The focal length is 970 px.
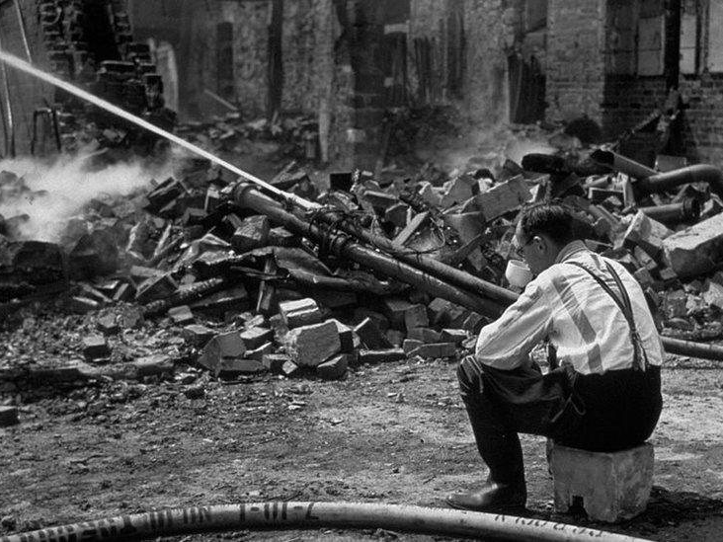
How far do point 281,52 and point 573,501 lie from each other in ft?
83.3

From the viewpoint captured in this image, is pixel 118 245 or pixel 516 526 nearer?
pixel 516 526

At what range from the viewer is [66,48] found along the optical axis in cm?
1396

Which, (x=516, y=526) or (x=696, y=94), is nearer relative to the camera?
(x=516, y=526)

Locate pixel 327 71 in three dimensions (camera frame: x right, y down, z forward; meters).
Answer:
(-0.93, -5.45, 26.39)

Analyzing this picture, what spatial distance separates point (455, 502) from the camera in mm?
4218

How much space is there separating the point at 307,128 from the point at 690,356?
17.4 meters

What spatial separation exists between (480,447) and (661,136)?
1249 cm

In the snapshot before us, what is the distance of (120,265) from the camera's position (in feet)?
29.8

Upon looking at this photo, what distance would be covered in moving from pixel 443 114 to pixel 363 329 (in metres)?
14.3

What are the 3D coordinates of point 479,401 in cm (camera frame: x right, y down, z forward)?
(49, 54, 401)

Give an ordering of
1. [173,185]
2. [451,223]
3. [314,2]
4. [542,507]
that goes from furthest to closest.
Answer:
1. [314,2]
2. [173,185]
3. [451,223]
4. [542,507]

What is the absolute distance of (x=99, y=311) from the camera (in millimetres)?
8281

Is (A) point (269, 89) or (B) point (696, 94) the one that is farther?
(A) point (269, 89)

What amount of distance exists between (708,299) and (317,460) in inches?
190

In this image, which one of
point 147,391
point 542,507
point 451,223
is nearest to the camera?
point 542,507

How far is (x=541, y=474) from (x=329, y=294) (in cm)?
359

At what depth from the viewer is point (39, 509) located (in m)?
4.67

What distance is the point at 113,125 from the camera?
13830 millimetres

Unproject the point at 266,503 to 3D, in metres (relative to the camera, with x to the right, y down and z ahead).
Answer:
(-0.39, 0.96, 4.00)

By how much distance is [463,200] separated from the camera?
9620 mm

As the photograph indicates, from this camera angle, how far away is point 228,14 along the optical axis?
30.5 metres

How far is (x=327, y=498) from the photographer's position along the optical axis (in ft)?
15.1
